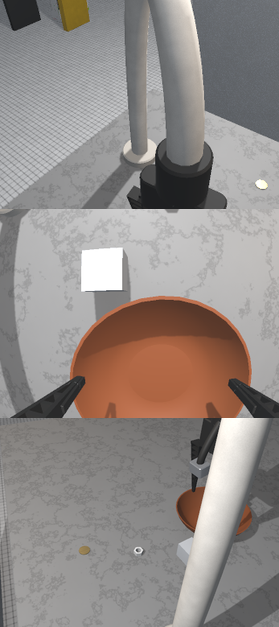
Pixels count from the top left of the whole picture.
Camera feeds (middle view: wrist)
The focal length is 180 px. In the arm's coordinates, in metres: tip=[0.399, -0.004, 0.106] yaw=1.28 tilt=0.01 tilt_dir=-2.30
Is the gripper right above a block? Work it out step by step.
Block: at (104, 270)
Spot straight below the gripper: (155, 349)
Error right in the image ≈ -0.049 m
Error up in the image ≈ 0.081 m
Image right, in the arm's axes = (cos(yaw), sin(yaw)) = (cos(1.28), sin(1.28)) = (0.287, 0.958)
Image up, in the arm's axes = (-sin(yaw), cos(yaw)) = (-0.958, 0.287)
Move = error right × image right + error up × image up = -0.049 × (0.287, 0.958) + 0.081 × (-0.958, 0.287) = (-0.092, -0.024) m
Goal = tip + move = (0.399, -0.004) + (-0.092, -0.024) = (0.307, -0.028) m
Distance to move = √((-0.092)² + (-0.024)²) = 0.095 m
Lined up (within 0.02 m)? 0.095 ≥ 0.02, so no
